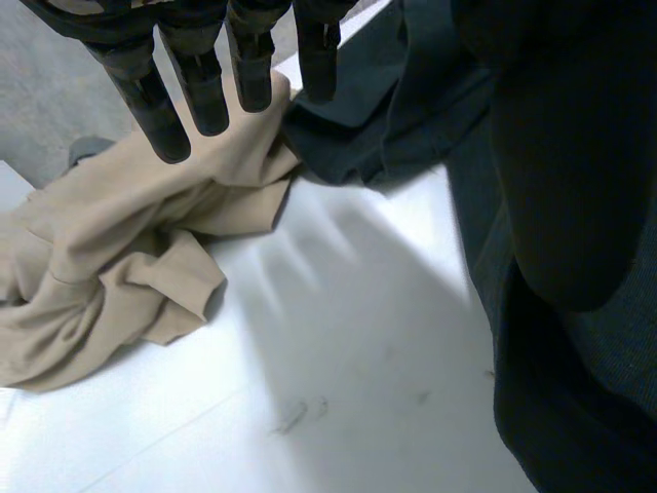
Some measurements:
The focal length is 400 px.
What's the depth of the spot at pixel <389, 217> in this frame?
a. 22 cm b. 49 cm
a.
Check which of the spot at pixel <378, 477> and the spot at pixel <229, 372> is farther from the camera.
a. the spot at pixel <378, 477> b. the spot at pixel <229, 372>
b.
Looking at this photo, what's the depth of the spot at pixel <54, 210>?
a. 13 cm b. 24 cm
b.
